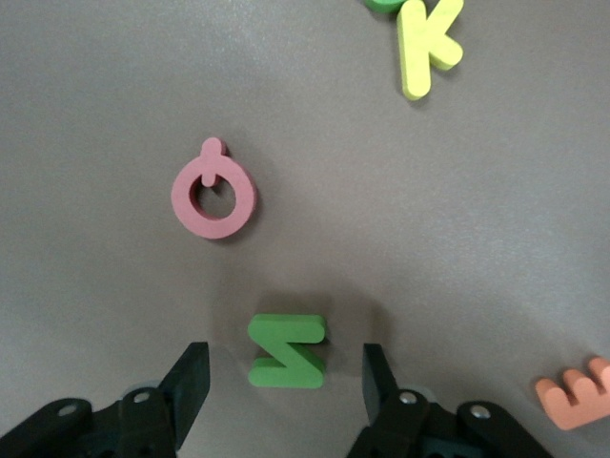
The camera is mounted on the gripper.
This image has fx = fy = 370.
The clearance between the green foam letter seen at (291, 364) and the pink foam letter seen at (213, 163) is 1.4 inches.
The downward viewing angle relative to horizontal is 81 degrees.
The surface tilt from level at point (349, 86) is 0 degrees.
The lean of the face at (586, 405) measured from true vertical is 89 degrees.
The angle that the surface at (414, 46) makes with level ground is 4 degrees.
